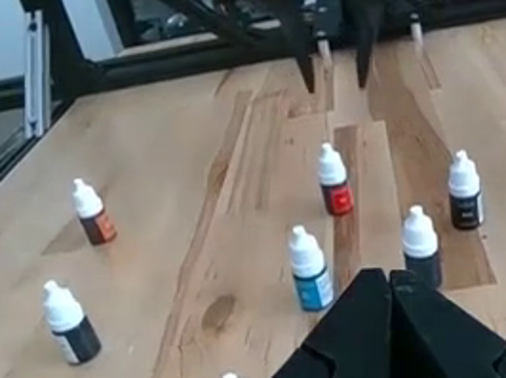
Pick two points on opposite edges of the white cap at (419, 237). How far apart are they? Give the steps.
Real size ≈ 2.6 cm
Opposite edges: (419, 206), (419, 257)
Size in the image = 257 - 206 = 51 px
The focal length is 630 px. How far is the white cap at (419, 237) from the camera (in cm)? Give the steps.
Distance from the camera = focal length × real size / size in the image = 630 × 2.6 / 51 = 32.1 cm
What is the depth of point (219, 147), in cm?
55.3
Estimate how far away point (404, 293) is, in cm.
9.3
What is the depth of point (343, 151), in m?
0.497
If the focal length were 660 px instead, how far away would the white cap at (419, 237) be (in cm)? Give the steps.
Distance from the camera = focal length × real size / size in the image = 660 × 2.6 / 51 = 33.6 cm
